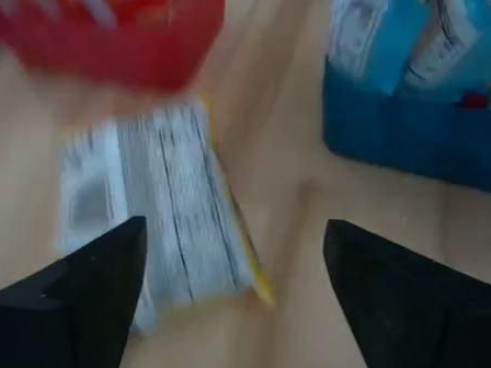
the blue tray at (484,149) left-right relation to gripper: right
approach-axis distance from the fingertips to the blue tray: 0.074 metres
fingers-to-blue tray vertical offset, gripper frame: up: 0.007 metres
